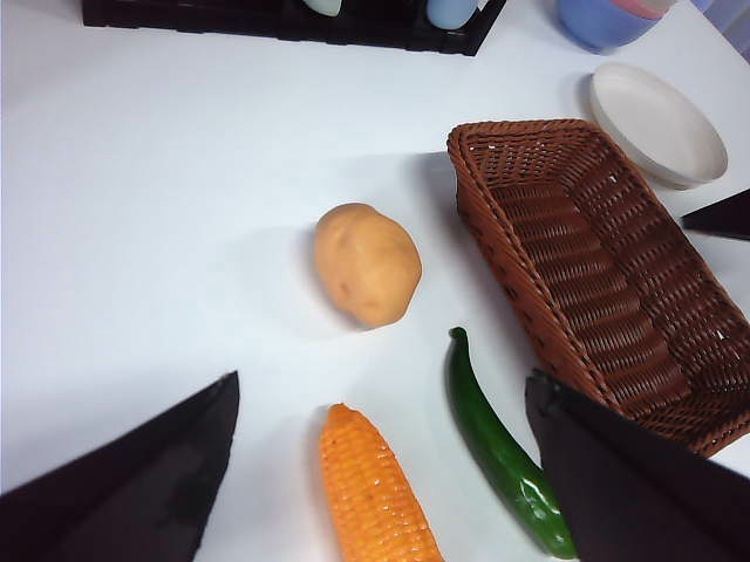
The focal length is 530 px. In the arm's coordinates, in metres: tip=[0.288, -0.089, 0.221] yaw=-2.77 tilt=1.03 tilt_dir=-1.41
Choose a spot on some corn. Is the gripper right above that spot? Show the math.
Corn: pixel (381, 526)
Where the gripper would land: (258, 545)
Error right in the picture: about 0.051 m
Error up in the picture: about 0.003 m
Picture right, in the arm's axes = (cos(yaw), sin(yaw)) = (cos(-2.77), sin(-2.77)) = (-0.932, -0.363)
Picture up, in the arm's axes = (-sin(yaw), cos(yaw)) = (0.363, -0.932)
Move = error right * picture right + error up * picture up = 0.051 * (-0.932, -0.363) + 0.003 * (0.363, -0.932) = (-0.046, -0.021) m
Target = tip + move = (0.288, -0.089) + (-0.046, -0.021) = (0.242, -0.110) m
Length of the move = sqrt((-0.046)^2 + (-0.021)^2) = 0.051 m
Lined up (within 0.02 m)? 0.051 >= 0.02, so no
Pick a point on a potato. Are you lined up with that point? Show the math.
Potato: pixel (368, 264)
Where the gripper would land: (258, 545)
Error right in the picture: about 0.035 m
Error up in the picture: about 0.146 m
Picture right, in the arm's axes = (cos(yaw), sin(yaw)) = (cos(-2.77), sin(-2.77)) = (-0.932, -0.363)
Picture up, in the arm's axes = (-sin(yaw), cos(yaw)) = (0.363, -0.932)
Move = error right * picture right + error up * picture up = 0.035 * (-0.932, -0.363) + 0.146 * (0.363, -0.932) = (0.020, -0.149) m
Target = tip + move = (0.288, -0.089) + (0.020, -0.149) = (0.308, -0.238) m
Length of the move = sqrt(0.020^2 + (-0.149)^2) = 0.150 m
Lined up (within 0.02 m)? 0.150 >= 0.02, so no
